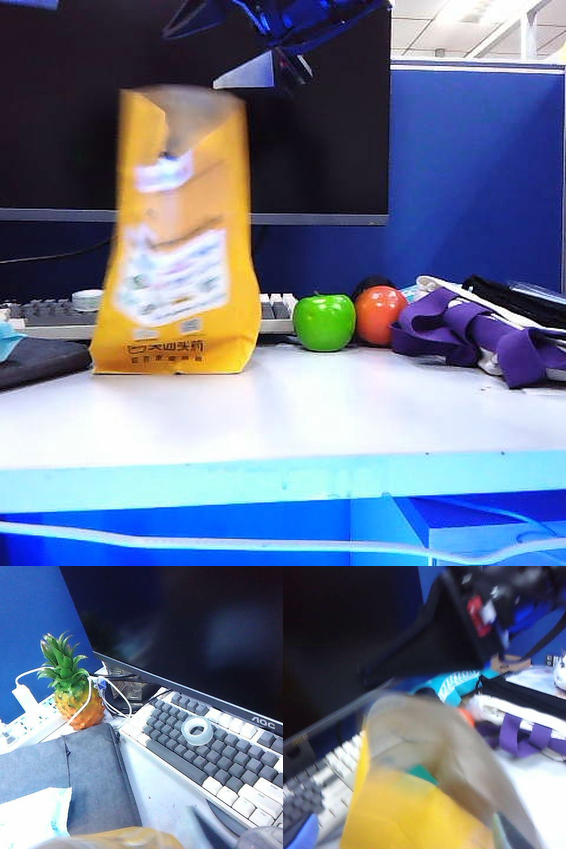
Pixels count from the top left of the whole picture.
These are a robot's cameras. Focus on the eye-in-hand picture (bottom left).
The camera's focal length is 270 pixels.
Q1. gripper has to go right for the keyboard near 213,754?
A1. Yep

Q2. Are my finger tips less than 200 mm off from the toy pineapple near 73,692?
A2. Nope

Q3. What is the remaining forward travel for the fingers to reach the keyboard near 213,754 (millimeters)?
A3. Around 255 mm forward.

